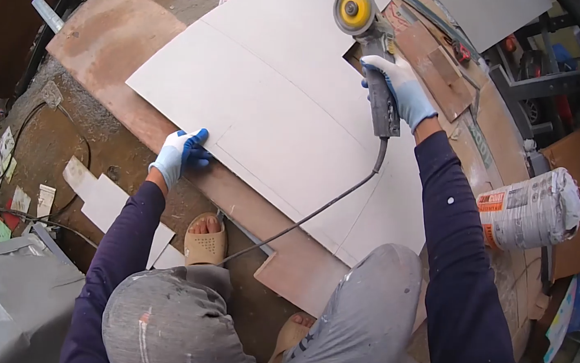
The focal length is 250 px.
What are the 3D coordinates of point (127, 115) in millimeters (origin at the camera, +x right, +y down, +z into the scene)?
(-399, -168, 516)

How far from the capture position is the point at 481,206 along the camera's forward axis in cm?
79.0

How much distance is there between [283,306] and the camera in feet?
2.32

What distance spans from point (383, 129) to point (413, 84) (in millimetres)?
101

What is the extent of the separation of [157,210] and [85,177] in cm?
42.3

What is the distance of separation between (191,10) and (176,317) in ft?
2.85

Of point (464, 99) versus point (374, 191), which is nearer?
point (374, 191)

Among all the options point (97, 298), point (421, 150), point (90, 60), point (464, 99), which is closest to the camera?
point (97, 298)

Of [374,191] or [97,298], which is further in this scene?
[374,191]

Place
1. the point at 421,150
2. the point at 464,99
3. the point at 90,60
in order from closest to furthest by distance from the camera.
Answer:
1. the point at 421,150
2. the point at 90,60
3. the point at 464,99

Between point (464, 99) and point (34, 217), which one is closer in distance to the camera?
point (34, 217)

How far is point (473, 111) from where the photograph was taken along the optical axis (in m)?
0.85

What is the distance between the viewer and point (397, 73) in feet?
1.18

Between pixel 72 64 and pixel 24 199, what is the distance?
1.739 ft

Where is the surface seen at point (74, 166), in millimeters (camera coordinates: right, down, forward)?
(-652, -50, 556)

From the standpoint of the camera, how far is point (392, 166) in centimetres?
68.4

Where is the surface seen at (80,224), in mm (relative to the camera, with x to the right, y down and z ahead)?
(-638, 135, 567)

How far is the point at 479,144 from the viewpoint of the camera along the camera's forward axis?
2.749 ft

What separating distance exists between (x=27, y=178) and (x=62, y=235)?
0.27 m

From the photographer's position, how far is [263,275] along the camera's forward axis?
0.59 metres

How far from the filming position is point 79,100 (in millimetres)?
563

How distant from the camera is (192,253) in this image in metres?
0.60

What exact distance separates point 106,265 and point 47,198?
2.029ft
